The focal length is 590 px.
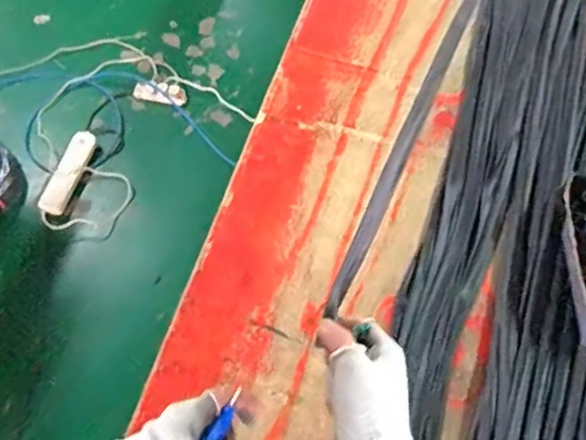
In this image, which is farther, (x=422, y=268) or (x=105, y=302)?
(x=105, y=302)

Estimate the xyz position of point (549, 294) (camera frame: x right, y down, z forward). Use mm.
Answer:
(374, 109, 866)

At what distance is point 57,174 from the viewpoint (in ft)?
5.847

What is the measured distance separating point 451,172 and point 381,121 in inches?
6.08

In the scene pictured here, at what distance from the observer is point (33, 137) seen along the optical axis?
1.873m

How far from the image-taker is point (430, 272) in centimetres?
90.8

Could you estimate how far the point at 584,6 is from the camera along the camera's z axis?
46.10 inches

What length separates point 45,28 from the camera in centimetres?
214.9

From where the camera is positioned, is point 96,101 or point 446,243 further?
point 96,101

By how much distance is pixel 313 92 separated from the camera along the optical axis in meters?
1.083

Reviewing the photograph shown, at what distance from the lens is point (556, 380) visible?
803 mm

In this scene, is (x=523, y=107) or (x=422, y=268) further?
(x=523, y=107)

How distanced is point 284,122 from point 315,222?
0.676 feet

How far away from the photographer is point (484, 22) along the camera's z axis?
1152 millimetres

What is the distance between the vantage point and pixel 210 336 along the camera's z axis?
0.861m

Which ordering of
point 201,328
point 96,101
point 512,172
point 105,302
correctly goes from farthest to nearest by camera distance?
point 96,101
point 105,302
point 512,172
point 201,328

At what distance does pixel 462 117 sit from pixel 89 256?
3.786 feet

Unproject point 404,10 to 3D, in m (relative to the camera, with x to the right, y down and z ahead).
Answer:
(0.221, -0.417, 1.173)

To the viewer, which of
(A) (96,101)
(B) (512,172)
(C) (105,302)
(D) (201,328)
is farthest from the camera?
(A) (96,101)

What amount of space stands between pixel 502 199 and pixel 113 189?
1228mm

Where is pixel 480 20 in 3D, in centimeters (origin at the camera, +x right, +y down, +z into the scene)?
(36.4, -38.7, 115.2)

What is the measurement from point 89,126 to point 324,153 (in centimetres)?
115.0

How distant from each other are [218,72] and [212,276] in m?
1.305
